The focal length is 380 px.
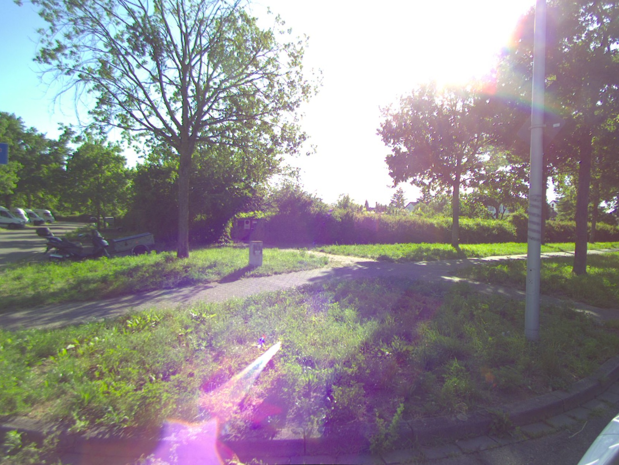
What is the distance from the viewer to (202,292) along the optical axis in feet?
25.5

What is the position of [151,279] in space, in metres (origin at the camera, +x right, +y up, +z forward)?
(-3.46, -1.00, 8.51)

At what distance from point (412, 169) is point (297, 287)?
11.9m

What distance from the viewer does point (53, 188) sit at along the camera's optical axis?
86.5ft

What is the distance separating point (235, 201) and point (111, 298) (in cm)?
1403

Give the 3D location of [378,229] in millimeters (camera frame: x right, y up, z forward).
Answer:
(4876, 202, 26950)

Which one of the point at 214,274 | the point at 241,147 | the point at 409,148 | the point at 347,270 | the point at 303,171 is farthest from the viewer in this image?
the point at 303,171

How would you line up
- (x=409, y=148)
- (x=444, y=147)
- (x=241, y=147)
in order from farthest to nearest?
(x=444, y=147) → (x=409, y=148) → (x=241, y=147)

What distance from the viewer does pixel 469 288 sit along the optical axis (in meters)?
8.22

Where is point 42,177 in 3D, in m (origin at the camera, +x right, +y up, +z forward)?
(-17.76, 3.51, 25.92)

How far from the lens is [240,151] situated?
13.0 meters

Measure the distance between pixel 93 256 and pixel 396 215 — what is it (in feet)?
69.1

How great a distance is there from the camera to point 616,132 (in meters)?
9.03

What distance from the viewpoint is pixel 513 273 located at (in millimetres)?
10520

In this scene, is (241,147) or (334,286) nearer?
(334,286)

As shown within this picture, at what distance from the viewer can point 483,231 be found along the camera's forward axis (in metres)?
32.0

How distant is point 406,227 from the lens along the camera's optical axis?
93.0 feet

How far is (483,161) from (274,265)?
51.3 feet

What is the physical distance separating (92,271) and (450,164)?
1658cm

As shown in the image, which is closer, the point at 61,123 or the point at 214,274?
the point at 214,274

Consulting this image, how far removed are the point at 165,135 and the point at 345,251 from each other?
9201 millimetres

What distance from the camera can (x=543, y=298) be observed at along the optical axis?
731cm

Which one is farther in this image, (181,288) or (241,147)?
(241,147)
